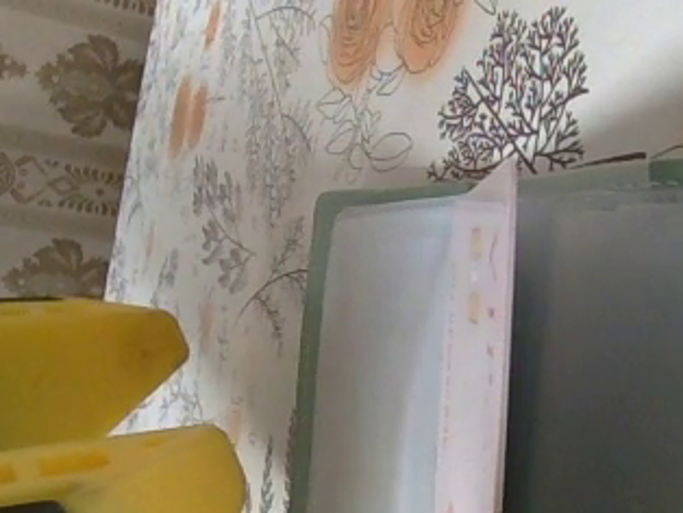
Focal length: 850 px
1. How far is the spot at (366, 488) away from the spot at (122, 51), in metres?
0.520 metres
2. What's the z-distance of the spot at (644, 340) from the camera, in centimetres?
9.3 centimetres
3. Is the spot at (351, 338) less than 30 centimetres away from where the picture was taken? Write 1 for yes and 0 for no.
1
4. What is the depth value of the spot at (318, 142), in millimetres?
226 millimetres
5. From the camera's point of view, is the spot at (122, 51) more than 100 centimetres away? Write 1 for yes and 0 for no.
0
